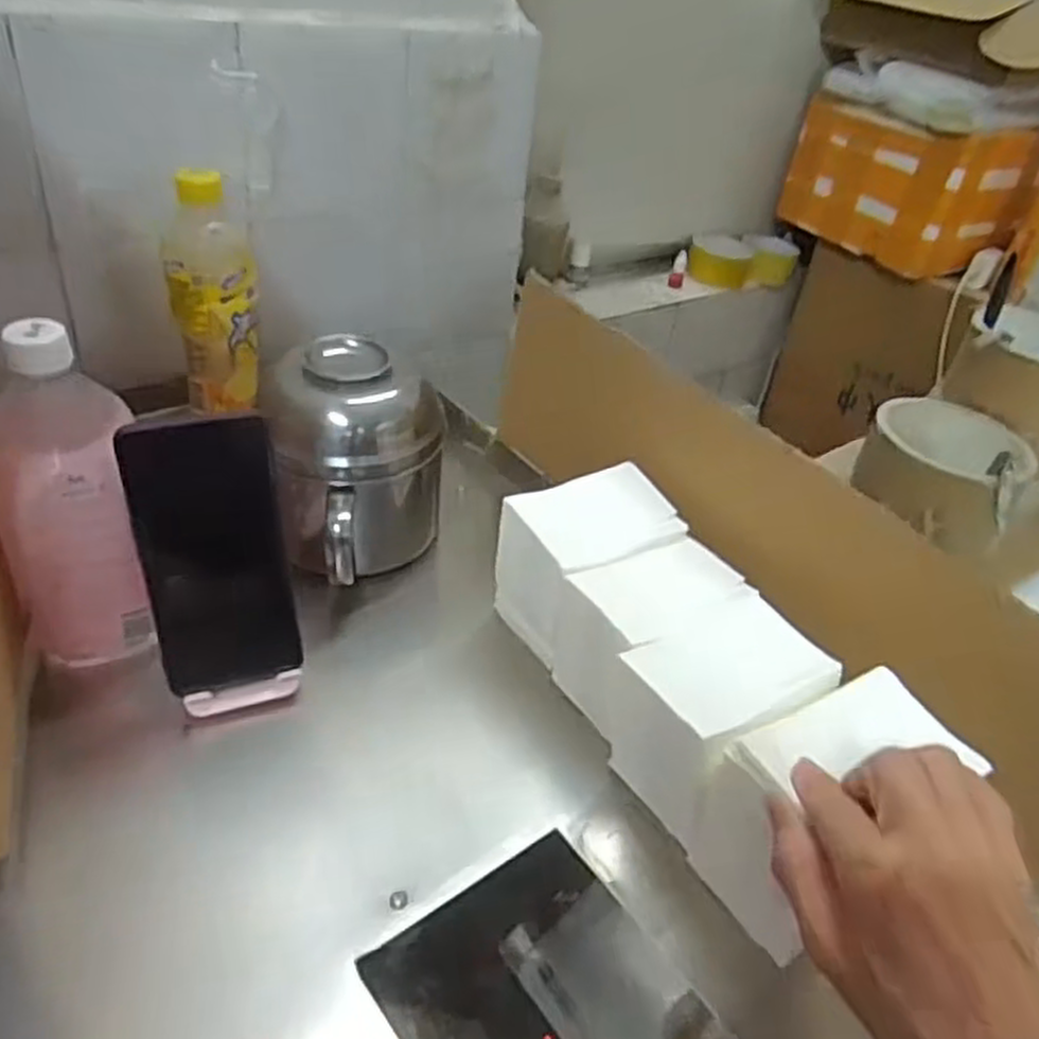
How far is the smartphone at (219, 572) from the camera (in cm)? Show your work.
Opposite edges: (184, 410), (242, 687)
True size parallel to the image plane ≈ 15.9 cm
Apparent size = √((242 - 184)² + (687 - 410)²) = 283 px
Focal length ≈ 830 px
Depth = focal length · true size / apparent size = 830 · 15.9 / 283 = 46.6 cm
